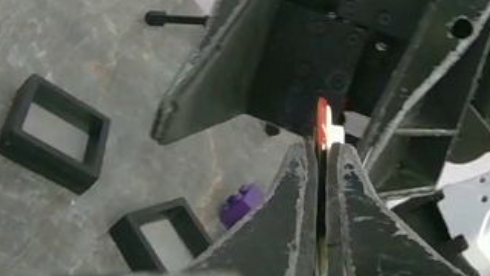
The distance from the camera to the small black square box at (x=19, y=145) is 17.4 inches.
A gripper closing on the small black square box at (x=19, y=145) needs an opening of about 2.9 inches.
